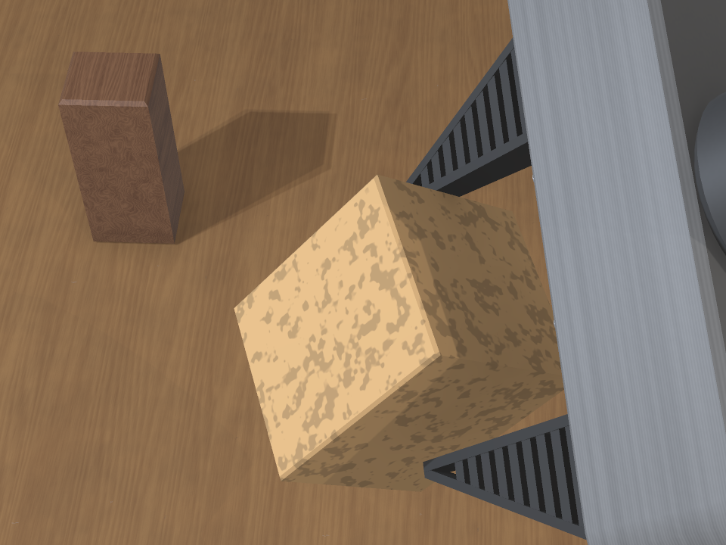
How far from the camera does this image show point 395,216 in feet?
1.132

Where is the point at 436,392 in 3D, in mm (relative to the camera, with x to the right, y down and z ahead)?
(18, 28, 341)

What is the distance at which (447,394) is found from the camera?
344 millimetres

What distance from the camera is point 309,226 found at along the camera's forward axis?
1.609 meters

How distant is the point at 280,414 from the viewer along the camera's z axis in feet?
1.189

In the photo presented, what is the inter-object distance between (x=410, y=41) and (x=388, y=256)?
1.492m

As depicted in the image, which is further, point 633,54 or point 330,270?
point 330,270

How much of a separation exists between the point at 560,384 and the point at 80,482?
1.109 metres

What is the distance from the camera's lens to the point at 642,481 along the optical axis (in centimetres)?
28.1

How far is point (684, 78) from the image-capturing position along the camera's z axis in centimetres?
29.5

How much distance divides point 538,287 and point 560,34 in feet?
0.256

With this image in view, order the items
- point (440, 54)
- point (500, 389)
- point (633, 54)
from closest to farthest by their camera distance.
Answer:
point (633, 54), point (500, 389), point (440, 54)

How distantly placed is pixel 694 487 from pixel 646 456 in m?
0.013

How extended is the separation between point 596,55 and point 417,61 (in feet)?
4.886

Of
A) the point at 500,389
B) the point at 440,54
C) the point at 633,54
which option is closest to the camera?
the point at 633,54

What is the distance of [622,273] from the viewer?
0.292 meters

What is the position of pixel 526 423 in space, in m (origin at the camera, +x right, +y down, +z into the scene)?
(0.163, 0.150, 1.432)

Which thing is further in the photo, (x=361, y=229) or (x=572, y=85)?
(x=361, y=229)

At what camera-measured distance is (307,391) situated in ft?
1.168

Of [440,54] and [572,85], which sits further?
[440,54]

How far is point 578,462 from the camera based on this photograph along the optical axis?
293mm

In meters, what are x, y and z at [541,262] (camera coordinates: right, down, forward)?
(0.194, -0.011, 1.567)

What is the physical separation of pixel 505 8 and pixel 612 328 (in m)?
1.593
